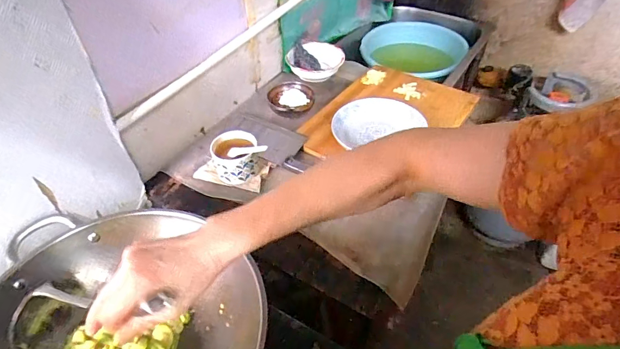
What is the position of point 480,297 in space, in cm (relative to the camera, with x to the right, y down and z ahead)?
(24.1, 17.3, 57.2)

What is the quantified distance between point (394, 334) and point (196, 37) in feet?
2.133

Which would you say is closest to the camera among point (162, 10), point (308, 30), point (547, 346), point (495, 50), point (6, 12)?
point (547, 346)

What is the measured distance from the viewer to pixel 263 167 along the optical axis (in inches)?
31.34

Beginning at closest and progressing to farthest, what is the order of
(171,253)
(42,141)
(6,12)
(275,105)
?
(171,253) → (6,12) → (42,141) → (275,105)

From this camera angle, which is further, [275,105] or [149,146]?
[275,105]

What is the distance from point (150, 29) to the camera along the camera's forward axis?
0.676 meters

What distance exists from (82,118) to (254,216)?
1.278 ft

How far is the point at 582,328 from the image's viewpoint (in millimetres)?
199

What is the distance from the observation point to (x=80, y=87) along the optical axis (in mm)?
571

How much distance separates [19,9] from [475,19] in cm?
128.7

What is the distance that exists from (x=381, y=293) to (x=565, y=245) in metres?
0.402

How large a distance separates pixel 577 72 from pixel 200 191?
1.265m

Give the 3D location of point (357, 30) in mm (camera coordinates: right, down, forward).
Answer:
(153, -470, 1260)

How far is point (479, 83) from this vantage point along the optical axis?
1434 millimetres

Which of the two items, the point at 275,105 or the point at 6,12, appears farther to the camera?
the point at 275,105

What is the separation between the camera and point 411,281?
616 mm

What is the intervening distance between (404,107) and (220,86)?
16.59 inches

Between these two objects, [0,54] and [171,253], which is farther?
[0,54]

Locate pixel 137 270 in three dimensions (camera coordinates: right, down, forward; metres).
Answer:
(-0.150, 0.083, 0.337)

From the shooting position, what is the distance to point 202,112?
2.925ft

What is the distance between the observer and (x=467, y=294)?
579 millimetres

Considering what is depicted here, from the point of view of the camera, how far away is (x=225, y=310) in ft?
1.796
